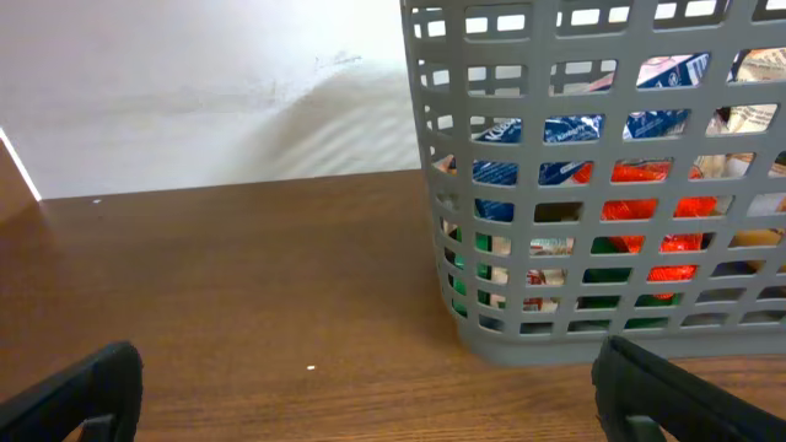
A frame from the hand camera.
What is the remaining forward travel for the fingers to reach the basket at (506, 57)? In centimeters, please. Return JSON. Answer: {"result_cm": 10.3}
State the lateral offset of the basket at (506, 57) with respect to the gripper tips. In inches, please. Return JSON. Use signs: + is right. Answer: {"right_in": 1.8}
